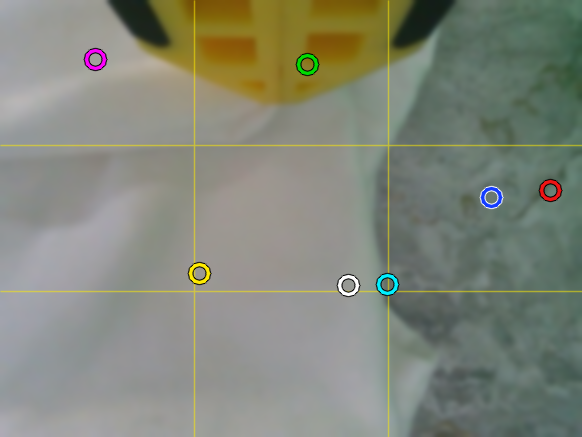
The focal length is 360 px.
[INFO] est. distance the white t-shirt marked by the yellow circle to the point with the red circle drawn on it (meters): 0.138
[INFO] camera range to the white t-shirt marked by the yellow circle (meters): 0.100
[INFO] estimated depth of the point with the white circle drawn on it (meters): 0.099
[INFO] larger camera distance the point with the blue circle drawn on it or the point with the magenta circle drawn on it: point with the blue circle drawn on it
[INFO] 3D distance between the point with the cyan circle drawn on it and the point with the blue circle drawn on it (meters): 0.055
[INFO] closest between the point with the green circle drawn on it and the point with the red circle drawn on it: point with the green circle drawn on it
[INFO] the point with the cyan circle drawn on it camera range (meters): 0.121
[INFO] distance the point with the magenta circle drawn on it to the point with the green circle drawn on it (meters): 0.071
